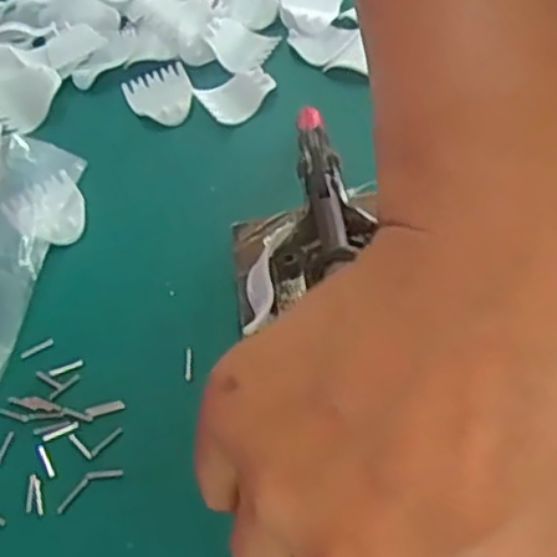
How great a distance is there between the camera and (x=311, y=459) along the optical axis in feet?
0.488

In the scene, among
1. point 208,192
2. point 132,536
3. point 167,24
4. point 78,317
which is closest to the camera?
point 132,536

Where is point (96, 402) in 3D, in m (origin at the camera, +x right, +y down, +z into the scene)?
(-0.079, 0.054, 0.355)

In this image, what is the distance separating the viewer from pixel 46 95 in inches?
19.27

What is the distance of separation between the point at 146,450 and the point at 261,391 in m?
0.189

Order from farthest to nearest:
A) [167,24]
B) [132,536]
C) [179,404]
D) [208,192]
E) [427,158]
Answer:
[167,24] > [208,192] > [179,404] > [132,536] > [427,158]

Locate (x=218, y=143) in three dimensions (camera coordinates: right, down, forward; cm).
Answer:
(-3.4, -7.7, 45.2)

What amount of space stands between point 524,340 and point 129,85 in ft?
1.293

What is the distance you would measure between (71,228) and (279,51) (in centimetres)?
17.3

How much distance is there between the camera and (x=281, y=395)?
156 mm

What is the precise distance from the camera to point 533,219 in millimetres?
154

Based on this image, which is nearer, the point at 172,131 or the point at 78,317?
the point at 78,317

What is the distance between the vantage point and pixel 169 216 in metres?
0.426

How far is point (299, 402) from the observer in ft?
0.505

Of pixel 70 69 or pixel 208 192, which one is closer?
pixel 208 192

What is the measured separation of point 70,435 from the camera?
34.7 cm

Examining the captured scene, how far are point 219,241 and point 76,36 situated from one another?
210mm

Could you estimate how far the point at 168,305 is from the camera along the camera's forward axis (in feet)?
1.258

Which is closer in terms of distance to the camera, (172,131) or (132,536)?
(132,536)

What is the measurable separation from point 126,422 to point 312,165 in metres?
0.135

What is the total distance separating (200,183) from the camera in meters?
0.437

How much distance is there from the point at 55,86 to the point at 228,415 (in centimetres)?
38.4

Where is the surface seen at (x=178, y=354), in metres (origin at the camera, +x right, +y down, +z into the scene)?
(-0.045, 0.034, 0.364)
